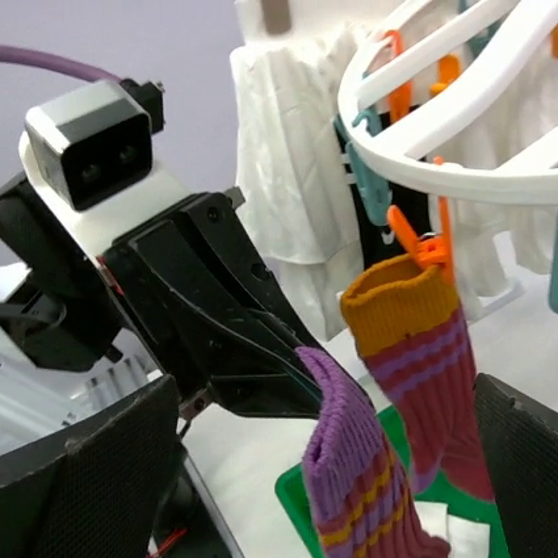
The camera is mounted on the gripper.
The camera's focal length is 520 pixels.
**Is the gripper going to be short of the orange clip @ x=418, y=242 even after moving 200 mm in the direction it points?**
No

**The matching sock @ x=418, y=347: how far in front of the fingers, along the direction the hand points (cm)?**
About 8.4 cm

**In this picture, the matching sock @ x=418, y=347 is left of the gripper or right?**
Right

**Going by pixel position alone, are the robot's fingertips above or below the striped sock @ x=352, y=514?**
Above

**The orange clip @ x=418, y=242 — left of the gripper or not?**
No

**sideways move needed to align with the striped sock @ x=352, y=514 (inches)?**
Right by 0.4 in

